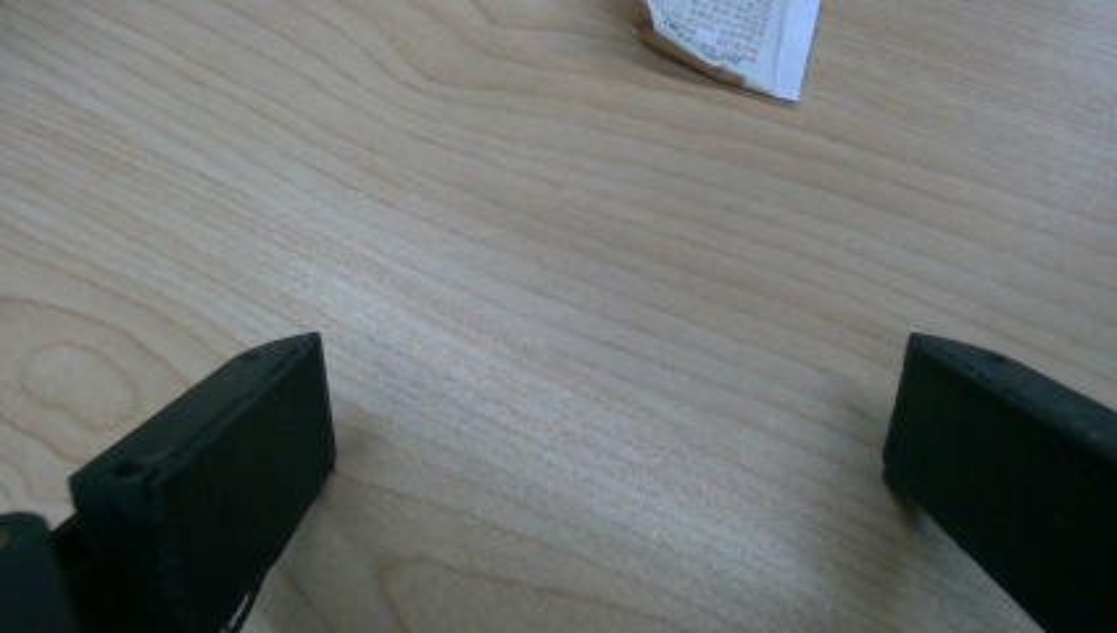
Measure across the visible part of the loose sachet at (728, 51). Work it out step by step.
Actual size ≈ 3.7 cm
Edge pixels: (659, 51), (810, 51)
Apparent size = 810 − 659 = 151 px
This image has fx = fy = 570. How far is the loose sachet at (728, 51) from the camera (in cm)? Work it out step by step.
Depth = focal length × actual size ÷ apparent size = 570 × 3.7 ÷ 151 = 14.0 cm
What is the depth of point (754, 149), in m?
0.126
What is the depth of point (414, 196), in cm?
12.1
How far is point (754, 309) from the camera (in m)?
0.109
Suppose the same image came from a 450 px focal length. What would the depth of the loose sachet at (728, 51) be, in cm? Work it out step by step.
Depth = focal length × actual size ÷ apparent size = 450 × 3.7 ÷ 151 = 11.0 cm
